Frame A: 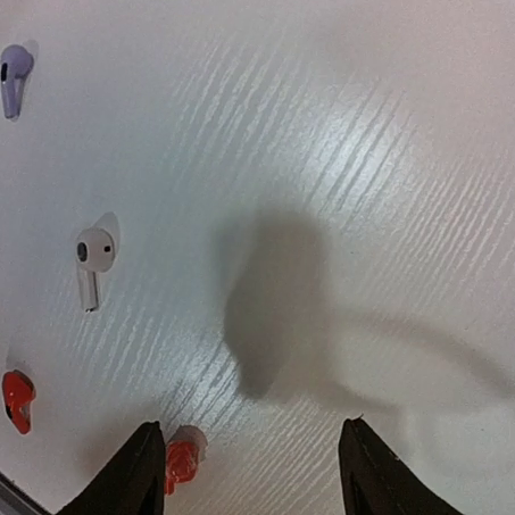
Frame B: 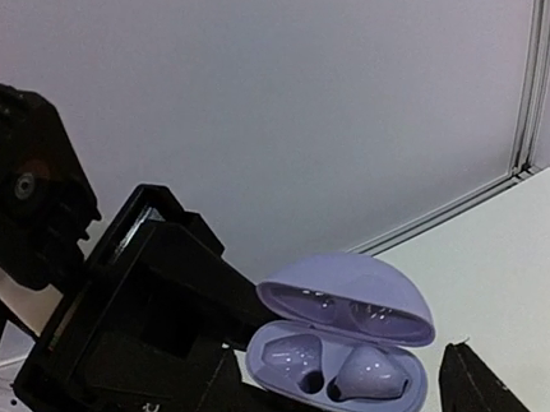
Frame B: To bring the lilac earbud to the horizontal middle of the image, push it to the left.
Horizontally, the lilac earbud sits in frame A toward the left.
